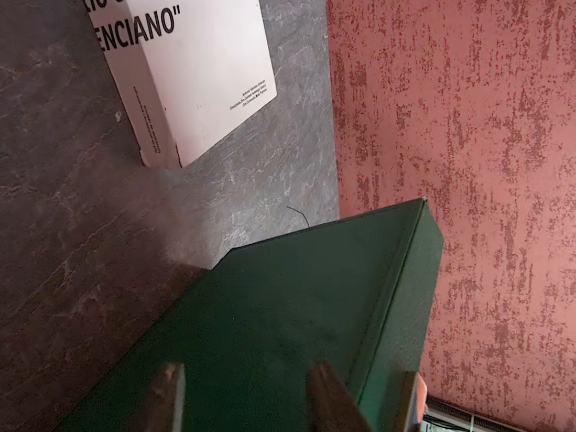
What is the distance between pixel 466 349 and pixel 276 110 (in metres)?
0.625

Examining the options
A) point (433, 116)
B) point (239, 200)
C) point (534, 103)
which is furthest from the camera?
point (433, 116)

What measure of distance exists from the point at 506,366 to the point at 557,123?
446 millimetres

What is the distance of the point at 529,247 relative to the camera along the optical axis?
26.06 inches

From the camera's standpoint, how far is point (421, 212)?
22.7cm

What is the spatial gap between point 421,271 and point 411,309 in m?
0.029

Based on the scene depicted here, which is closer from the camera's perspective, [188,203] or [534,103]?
[188,203]

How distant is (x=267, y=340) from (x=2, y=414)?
163 mm

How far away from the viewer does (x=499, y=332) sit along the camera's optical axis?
29.44 inches

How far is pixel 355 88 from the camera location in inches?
26.47

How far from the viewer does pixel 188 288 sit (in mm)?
335

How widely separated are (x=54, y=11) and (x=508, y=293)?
0.784 metres

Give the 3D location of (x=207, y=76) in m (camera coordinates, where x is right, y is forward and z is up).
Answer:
(-0.066, 0.270, 0.106)

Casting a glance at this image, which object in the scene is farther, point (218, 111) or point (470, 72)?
point (470, 72)

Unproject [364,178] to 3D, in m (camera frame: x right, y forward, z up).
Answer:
(0.149, 0.737, 0.074)

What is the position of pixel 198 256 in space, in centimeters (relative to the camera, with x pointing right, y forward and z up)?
(-9.0, 34.7, -3.7)

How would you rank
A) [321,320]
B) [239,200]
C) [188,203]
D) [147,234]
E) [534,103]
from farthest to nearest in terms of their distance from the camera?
[534,103] → [239,200] → [188,203] → [147,234] → [321,320]

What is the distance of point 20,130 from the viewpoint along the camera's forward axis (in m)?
0.188

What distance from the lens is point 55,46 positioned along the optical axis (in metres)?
0.199

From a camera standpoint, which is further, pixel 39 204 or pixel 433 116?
pixel 433 116

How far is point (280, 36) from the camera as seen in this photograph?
1.478 ft

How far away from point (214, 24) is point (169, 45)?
0.056 m

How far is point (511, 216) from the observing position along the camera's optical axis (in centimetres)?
65.2
